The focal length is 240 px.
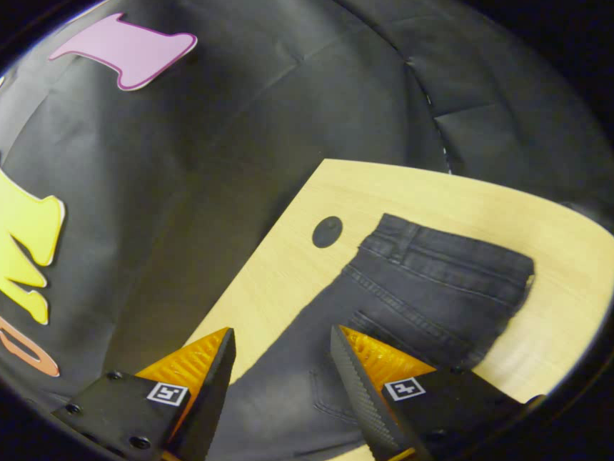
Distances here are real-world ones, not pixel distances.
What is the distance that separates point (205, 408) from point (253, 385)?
29.0 cm

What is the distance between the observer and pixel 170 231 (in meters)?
0.385

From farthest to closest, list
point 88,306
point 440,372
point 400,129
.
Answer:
point 400,129, point 88,306, point 440,372

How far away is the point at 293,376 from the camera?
251 mm

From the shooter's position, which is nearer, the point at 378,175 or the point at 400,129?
the point at 378,175

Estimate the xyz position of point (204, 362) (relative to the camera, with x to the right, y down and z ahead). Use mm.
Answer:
(-48, 73, 89)

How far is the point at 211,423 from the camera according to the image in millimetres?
63

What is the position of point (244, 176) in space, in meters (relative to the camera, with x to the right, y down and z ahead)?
(-0.119, -0.124, 0.442)

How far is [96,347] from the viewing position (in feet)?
1.104

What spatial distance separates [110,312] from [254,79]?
25.21 inches

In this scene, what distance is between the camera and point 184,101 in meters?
0.313

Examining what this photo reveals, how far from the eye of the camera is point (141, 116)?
273 millimetres

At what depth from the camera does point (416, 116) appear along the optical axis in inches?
22.45

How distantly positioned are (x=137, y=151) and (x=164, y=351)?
0.559 m

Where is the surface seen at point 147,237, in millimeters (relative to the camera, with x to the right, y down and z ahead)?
(-288, 8, 357)

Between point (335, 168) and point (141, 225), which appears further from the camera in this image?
point (335, 168)

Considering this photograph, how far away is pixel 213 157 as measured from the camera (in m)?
0.390

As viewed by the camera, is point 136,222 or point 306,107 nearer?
point 136,222

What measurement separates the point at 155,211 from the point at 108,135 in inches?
7.25

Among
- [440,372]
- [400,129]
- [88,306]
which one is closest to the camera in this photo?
[440,372]

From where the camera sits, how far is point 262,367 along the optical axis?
0.293 m

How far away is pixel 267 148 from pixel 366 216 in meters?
0.255

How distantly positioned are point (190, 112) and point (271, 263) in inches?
14.02
